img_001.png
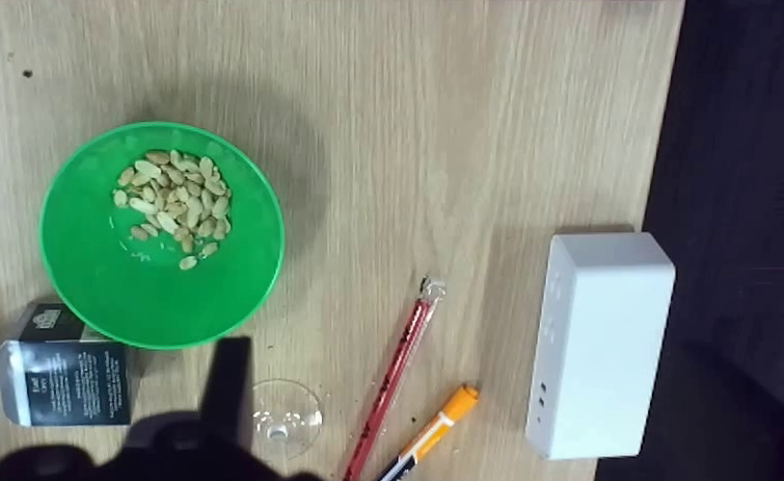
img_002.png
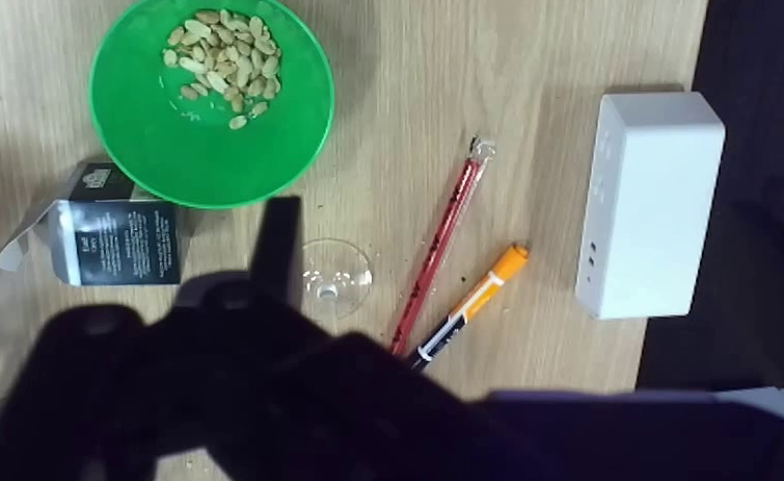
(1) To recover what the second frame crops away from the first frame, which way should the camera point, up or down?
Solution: up
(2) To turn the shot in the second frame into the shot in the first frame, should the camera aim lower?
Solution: no
